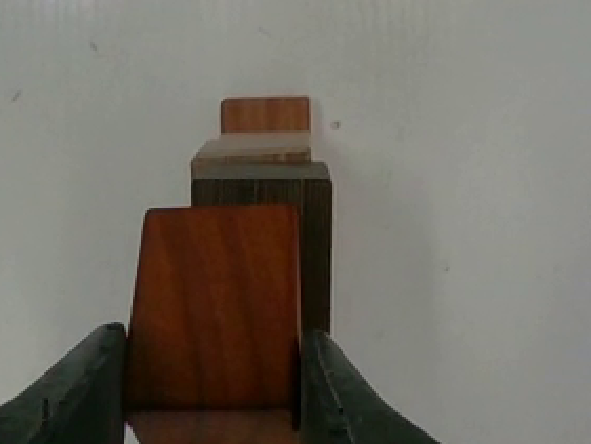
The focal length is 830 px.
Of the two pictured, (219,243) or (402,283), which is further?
(402,283)

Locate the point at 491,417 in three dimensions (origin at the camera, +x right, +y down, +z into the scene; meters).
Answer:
(0.072, 0.073, 0.310)

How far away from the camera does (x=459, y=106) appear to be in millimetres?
287

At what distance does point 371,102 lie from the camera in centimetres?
28.7

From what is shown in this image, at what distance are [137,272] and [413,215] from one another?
0.16 meters

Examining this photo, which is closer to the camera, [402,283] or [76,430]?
[76,430]

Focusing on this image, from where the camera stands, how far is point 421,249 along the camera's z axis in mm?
298

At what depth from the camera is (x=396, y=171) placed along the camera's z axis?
29.2 centimetres

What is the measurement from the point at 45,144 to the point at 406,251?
0.441ft

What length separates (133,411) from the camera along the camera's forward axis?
13.4cm

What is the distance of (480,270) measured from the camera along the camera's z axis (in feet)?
0.98

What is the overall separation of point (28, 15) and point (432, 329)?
18.1 cm

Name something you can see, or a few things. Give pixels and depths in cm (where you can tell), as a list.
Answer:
- reddish-brown block [215,312]: 14.3 cm
- dark brown block [314,219]

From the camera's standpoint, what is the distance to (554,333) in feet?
1.00

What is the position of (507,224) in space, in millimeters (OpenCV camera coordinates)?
(74, 1, 295)

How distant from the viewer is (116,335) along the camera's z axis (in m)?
0.14

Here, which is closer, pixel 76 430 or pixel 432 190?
pixel 76 430

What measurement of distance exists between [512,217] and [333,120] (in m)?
0.07
